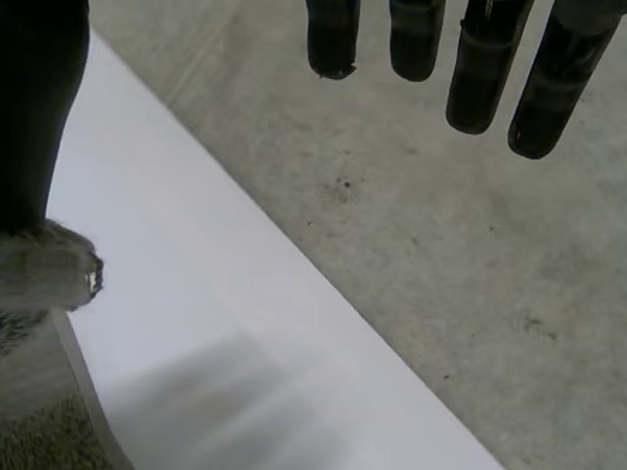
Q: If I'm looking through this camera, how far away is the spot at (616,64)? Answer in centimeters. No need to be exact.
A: roughly 43 centimeters
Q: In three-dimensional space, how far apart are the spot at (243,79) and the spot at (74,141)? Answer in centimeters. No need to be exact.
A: roughly 21 centimeters
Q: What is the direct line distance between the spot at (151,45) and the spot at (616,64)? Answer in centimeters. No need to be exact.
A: roughly 44 centimeters
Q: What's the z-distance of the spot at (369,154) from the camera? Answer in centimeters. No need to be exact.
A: roughly 51 centimeters
